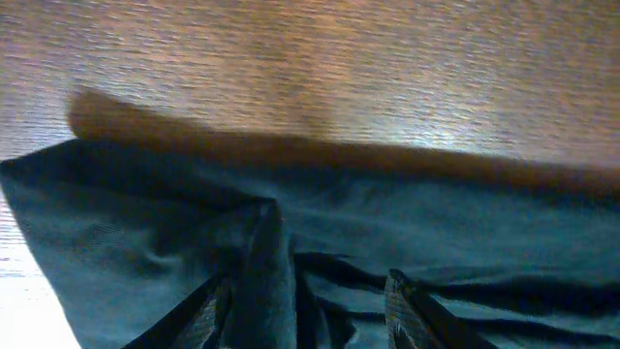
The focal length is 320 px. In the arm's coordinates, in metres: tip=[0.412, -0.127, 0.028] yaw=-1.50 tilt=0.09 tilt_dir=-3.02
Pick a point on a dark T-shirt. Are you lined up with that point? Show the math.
Dark T-shirt: at (291, 241)
Going straight down, the gripper lands at: (308, 226)
Offset right in the picture: about -0.007 m
Offset up in the picture: about -0.006 m
Picture right, in the arm's axes = (cos(yaw), sin(yaw)) = (cos(-1.50), sin(-1.50)) = (0.071, -0.997)
Picture up, in the arm's axes = (-sin(yaw), cos(yaw)) = (0.997, 0.071)
Move = offset right * picture right + offset up * picture up = -0.007 * (0.071, -0.997) + (-0.006) * (0.997, 0.071) = (-0.006, 0.007) m
Goal = tip + move = (0.412, -0.127) + (-0.006, 0.007) = (0.406, -0.120) m
Length of the move = sqrt((-0.006)^2 + 0.007^2) = 0.009 m
Lined up (within 0.02 m)? 0.009 < 0.02, so yes
